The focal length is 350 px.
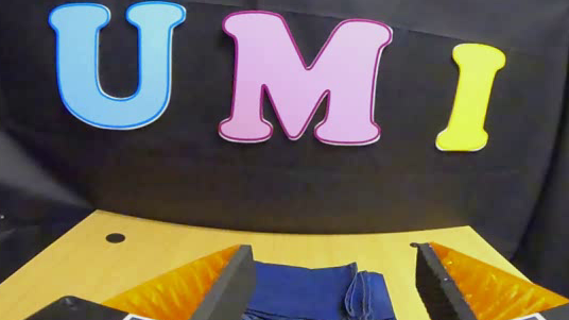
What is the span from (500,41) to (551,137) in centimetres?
38.1

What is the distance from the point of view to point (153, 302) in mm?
101

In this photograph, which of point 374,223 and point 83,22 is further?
point 374,223

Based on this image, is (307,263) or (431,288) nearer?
(431,288)

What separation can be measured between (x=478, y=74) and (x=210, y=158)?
670 mm

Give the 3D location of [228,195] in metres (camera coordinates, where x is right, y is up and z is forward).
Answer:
(-0.135, -0.098, 0.813)

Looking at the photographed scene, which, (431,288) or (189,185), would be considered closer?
(431,288)

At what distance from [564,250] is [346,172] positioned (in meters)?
0.741

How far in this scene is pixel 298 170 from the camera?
0.778 meters

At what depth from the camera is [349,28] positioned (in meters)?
0.645

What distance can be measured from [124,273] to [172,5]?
2.169 feet

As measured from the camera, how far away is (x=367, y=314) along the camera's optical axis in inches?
21.76

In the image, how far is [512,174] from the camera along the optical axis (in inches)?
31.67

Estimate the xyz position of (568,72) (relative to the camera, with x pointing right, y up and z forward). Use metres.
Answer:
(0.824, 0.249, 0.705)

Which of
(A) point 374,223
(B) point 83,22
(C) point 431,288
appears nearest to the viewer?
(C) point 431,288

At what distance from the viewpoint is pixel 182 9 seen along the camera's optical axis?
62.2 centimetres

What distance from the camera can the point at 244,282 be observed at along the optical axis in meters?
0.141

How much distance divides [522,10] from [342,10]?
19.87 inches

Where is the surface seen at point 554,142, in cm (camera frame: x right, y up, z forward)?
(79.1, 1.5, 77.7)

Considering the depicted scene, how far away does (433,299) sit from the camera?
10.9cm

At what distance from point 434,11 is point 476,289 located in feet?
2.440

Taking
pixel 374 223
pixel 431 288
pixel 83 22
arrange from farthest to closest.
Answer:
pixel 374 223 > pixel 83 22 > pixel 431 288

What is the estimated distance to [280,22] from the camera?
640 mm
